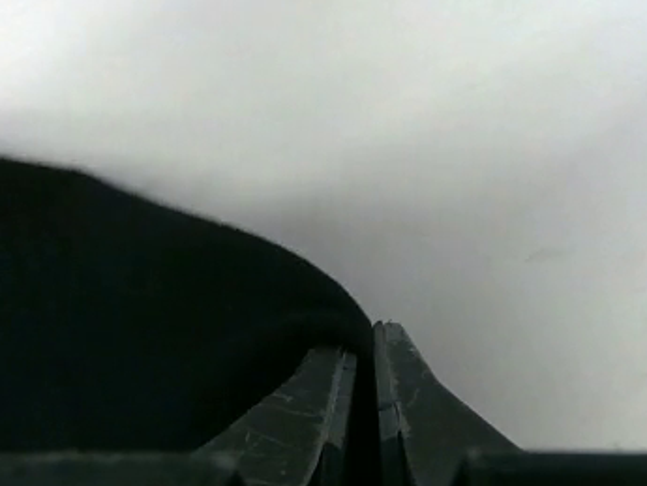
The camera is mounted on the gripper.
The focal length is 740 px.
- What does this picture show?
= A gripper's two dark fingers are pinching a piece of black fabric in front of a plain, pale surface.
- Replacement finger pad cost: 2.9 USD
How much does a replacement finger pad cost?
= A replacement finger pad costs 2.9 USD.
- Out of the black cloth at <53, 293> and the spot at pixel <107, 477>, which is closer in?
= spot at pixel <107, 477>
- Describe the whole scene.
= The view looks along two dark, scuffed gripper fingers that come up from the bottom edge. A dark, cloth-like item fills the lower left and runs in between the fingers. The rest of the view is a plain whitish-grey surface with soft shading.
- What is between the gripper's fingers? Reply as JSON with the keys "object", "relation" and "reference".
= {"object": "black cloth", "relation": "between", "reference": "gripper fingers"}
